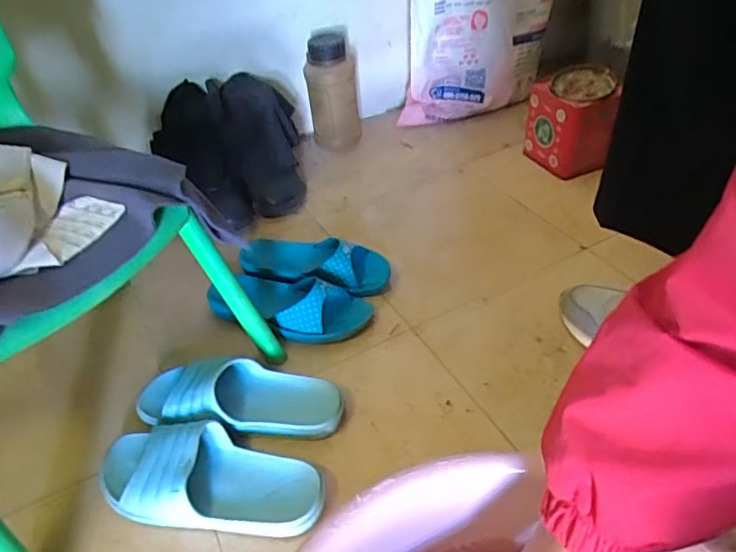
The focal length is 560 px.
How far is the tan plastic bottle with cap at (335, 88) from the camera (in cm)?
103.1
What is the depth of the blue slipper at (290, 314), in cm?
73.8
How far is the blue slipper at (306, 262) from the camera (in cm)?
79.5
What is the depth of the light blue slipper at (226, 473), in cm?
55.0
